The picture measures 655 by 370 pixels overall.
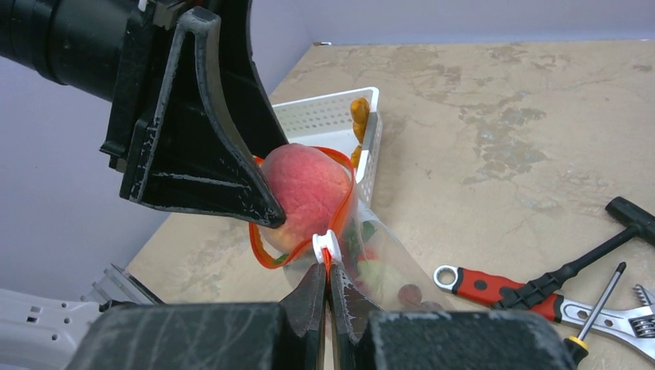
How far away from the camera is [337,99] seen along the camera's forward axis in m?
0.595

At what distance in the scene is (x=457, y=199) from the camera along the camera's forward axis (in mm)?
474

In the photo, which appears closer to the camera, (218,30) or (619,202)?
(218,30)

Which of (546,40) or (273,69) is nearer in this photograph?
(546,40)

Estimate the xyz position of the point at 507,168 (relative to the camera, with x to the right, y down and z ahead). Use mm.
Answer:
(246, -29, 473)

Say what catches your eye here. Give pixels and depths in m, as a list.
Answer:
- white slider (325, 247): 0.150 m

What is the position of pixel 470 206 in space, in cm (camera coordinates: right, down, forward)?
(18.9, 2.5, 46.0)

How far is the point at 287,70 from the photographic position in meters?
0.894

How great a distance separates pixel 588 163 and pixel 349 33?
62.0 centimetres

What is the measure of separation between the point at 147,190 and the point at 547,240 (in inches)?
16.59

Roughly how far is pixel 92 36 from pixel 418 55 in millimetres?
672

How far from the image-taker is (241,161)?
0.569ft

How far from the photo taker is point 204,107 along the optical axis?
0.145 meters

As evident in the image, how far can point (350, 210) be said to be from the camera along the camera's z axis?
0.204 meters

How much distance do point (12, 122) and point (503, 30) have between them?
84.8 cm

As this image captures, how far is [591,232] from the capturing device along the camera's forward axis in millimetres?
383

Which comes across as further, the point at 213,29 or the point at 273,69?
the point at 273,69

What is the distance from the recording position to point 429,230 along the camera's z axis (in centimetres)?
46.1
